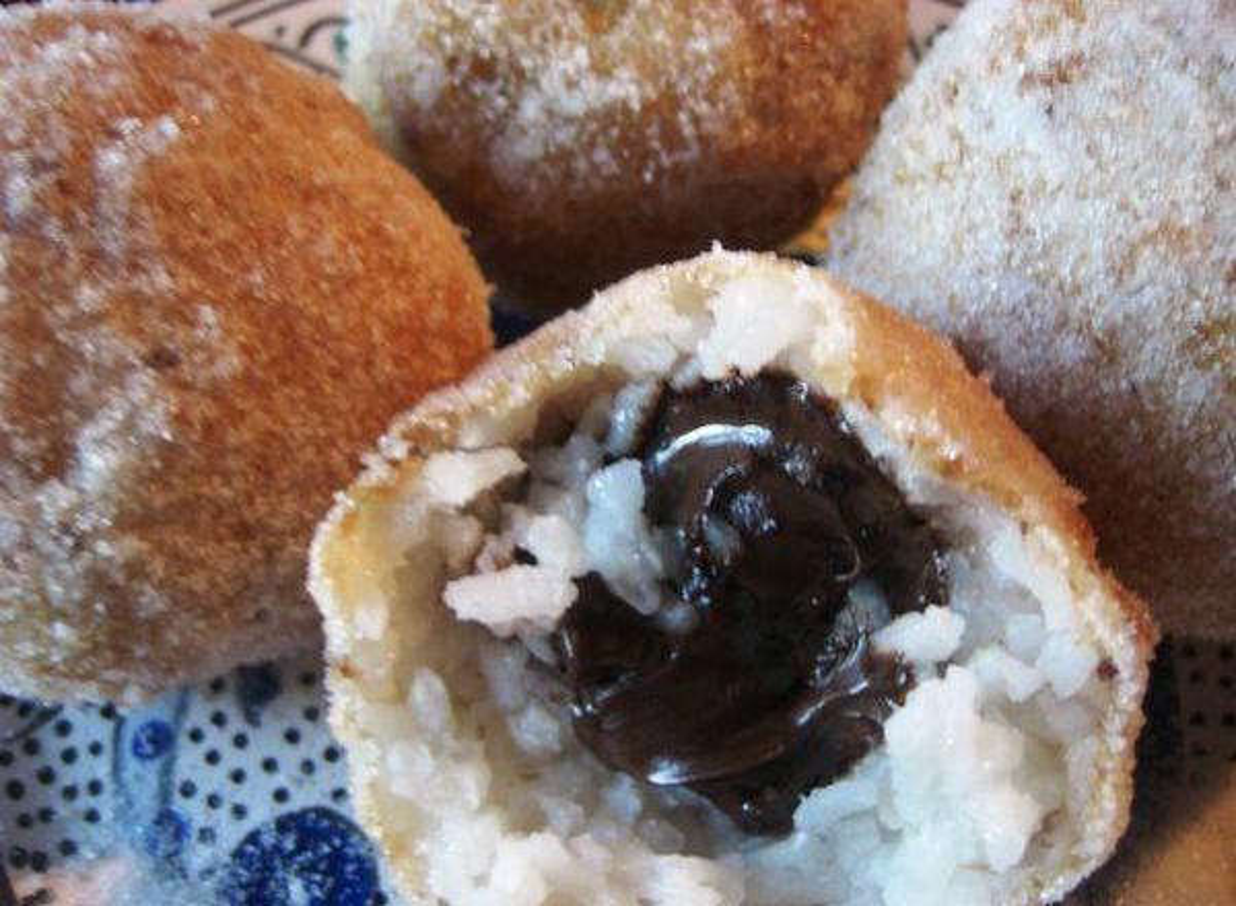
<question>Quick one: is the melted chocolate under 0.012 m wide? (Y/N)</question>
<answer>N.</answer>
